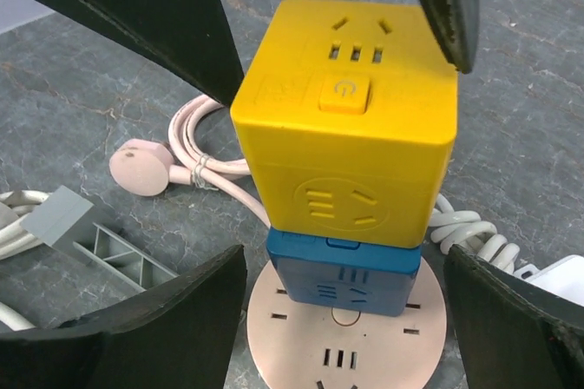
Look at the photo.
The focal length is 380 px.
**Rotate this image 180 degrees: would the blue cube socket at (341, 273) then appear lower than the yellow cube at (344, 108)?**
No.

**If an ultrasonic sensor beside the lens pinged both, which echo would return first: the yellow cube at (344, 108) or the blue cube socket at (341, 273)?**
The yellow cube.

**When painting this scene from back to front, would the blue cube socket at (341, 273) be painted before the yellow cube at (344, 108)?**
Yes.

